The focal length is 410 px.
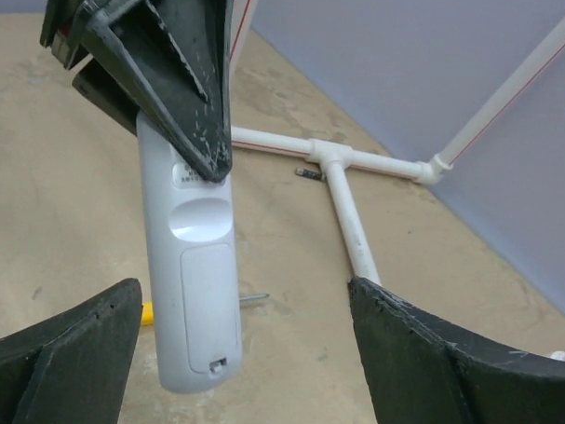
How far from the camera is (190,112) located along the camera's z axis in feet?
0.56

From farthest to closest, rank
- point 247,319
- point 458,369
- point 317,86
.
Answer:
point 317,86
point 247,319
point 458,369

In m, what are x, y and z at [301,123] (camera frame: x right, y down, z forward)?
(0.028, -0.141, 0.653)

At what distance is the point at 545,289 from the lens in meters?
0.62

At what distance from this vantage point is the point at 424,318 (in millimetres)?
103

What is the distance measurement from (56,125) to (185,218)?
1.199 feet

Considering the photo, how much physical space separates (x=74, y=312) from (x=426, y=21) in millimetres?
665

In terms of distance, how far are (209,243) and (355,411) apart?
275mm

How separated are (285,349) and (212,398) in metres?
0.09

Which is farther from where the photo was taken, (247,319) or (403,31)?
(403,31)

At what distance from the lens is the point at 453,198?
2.210 ft

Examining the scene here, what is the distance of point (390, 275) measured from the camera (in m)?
0.51

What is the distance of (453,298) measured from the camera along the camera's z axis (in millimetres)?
529

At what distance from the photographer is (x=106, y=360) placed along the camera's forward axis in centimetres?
10.3

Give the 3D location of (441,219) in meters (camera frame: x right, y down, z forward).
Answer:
(0.240, 0.011, 0.632)

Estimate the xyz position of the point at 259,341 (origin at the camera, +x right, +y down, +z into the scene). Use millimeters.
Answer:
(-23, 124, 384)

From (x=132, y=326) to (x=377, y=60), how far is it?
2.193ft

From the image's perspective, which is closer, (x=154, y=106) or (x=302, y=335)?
(x=154, y=106)

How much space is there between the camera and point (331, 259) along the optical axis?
19.30 inches

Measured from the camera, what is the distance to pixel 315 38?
761mm

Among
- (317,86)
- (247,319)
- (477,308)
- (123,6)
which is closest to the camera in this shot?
(123,6)

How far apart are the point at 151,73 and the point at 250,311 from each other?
0.29m
